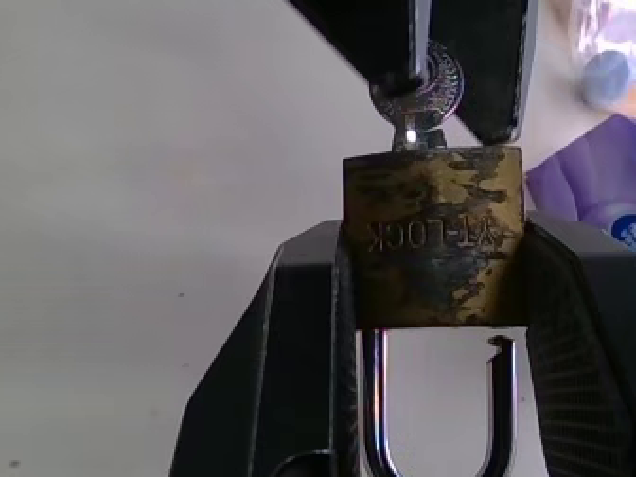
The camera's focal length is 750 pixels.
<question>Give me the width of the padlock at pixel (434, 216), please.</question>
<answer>2.2 centimetres or so.</answer>
